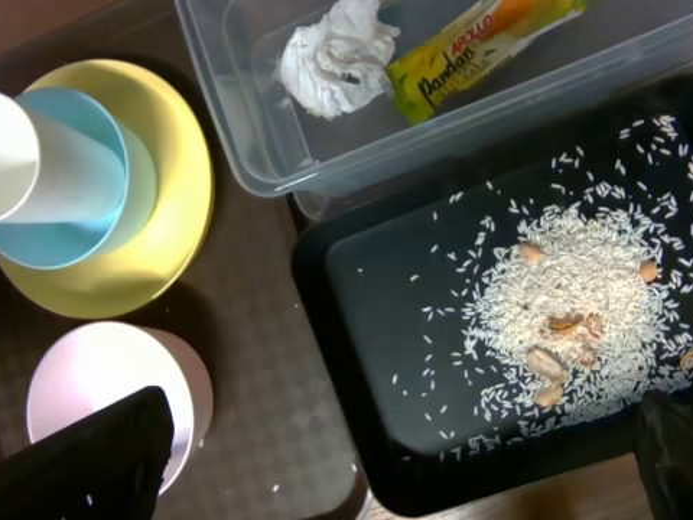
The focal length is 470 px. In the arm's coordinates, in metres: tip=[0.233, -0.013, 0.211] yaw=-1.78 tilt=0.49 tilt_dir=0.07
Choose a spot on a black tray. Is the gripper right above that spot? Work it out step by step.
Black tray: pixel (380, 239)
Where the gripper would land: (447, 325)
Offset right in the picture ≈ -0.045 m
Offset up in the picture ≈ 0.058 m
Picture right, in the arm's axes = (cos(yaw), sin(yaw)) = (cos(-1.78), sin(-1.78)) = (-0.208, -0.978)
Picture up, in the arm's axes = (-sin(yaw), cos(yaw)) = (0.978, -0.208)
Move = offset right × picture right + offset up × picture up = -0.045 × (-0.208, -0.978) + 0.058 × (0.978, -0.208) = (0.066, 0.032) m
Goal = tip + move = (0.233, -0.013) + (0.066, 0.032) = (0.299, 0.019) m
Distance to move = √(0.066² + 0.032²) = 0.073 m
Lined up (within 0.02 m)? 0.073 ≥ 0.02, so no
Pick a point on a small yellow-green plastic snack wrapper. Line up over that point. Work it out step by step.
Small yellow-green plastic snack wrapper: pixel (498, 26)
Where the gripper would land: (447, 325)
Offset right in the picture ≈ 0.032 m
Offset up in the picture ≈ 0.189 m
Picture right, in the arm's axes = (cos(yaw), sin(yaw)) = (cos(-1.78), sin(-1.78)) = (-0.208, -0.978)
Picture up, in the arm's axes = (-sin(yaw), cos(yaw)) = (0.978, -0.208)
Move = offset right × picture right + offset up × picture up = 0.032 × (-0.208, -0.978) + 0.189 × (0.978, -0.208) = (0.178, -0.071) m
Goal = tip + move = (0.233, -0.013) + (0.178, -0.071) = (0.411, -0.084) m
Distance to move = √(0.178² + (-0.071)²) = 0.192 m
Lined up before the move (within 0.02 m)? 0.192 ≥ 0.02, so no
